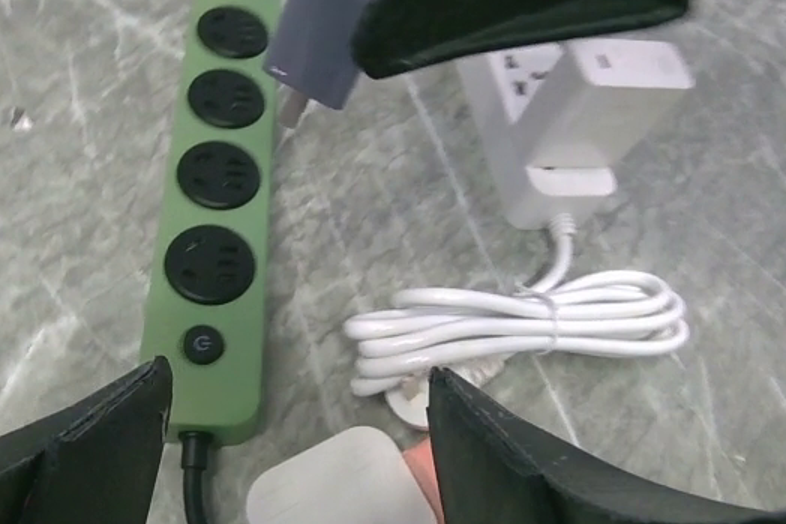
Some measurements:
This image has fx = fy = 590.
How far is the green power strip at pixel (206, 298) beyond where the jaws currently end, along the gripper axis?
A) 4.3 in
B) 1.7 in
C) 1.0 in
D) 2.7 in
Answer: D) 2.7 in
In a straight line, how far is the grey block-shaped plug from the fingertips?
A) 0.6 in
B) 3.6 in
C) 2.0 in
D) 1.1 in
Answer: B) 3.6 in
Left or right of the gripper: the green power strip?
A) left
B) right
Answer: A) left
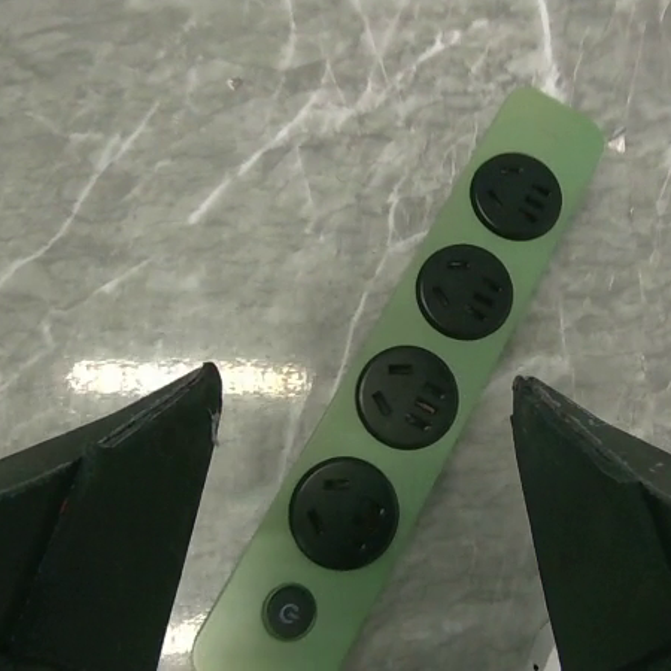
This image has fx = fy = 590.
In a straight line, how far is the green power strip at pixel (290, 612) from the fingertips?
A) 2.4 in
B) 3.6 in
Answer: B) 3.6 in
